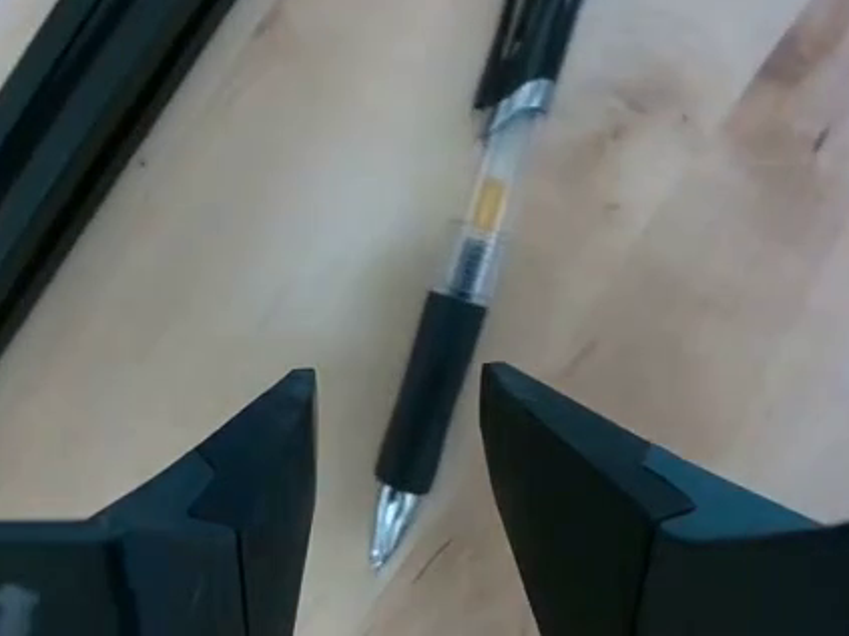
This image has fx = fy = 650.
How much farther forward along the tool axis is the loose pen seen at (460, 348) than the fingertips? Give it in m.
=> 0.009 metres
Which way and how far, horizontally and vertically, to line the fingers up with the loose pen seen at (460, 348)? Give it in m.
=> 0.012 metres right, 0.004 metres up
